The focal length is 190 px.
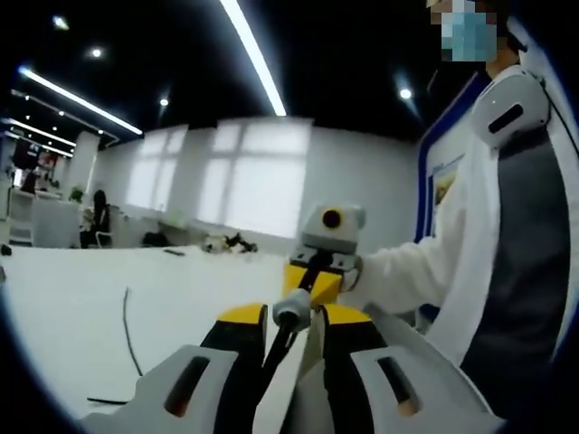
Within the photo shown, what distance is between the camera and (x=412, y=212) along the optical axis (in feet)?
7.328

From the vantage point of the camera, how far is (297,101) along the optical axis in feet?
8.300

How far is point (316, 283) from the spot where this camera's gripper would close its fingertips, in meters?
0.048

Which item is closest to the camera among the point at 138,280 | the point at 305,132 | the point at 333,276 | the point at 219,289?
the point at 333,276

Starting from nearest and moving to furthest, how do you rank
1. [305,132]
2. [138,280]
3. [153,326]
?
[153,326]
[138,280]
[305,132]

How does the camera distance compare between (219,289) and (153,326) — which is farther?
(219,289)

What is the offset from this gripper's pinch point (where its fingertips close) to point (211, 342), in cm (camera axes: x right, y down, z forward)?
(-3.6, -0.9, -5.5)

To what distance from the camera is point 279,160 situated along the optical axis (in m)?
2.567

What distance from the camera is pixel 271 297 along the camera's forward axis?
0.811 meters

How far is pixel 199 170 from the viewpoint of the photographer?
270.1cm

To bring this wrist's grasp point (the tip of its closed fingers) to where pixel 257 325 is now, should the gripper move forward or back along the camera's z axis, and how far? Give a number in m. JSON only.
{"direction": "back", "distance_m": 0.036}

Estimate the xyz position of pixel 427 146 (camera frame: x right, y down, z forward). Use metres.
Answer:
(1.847, -0.998, 2.006)

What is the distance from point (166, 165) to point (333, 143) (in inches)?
111.06

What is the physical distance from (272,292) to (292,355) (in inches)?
19.43

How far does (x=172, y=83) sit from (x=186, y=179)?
5.677 ft

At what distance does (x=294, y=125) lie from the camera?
2.591 m

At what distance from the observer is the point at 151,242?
1.262m

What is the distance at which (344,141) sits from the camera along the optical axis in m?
2.473

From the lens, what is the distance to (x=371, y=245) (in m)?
2.294

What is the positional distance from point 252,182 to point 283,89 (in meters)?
1.457

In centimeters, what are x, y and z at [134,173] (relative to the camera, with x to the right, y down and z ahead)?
(-326.9, -94.7, 288.1)

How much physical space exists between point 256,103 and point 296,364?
128.52 inches

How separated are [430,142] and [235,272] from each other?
2.699 metres

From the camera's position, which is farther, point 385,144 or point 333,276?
point 385,144

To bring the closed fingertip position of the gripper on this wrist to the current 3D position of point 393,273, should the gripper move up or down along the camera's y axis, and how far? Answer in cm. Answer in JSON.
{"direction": "down", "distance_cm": 4.5}

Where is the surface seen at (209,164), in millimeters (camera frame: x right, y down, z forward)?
(-1285, -850, 2691)

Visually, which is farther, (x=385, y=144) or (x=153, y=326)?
(x=385, y=144)
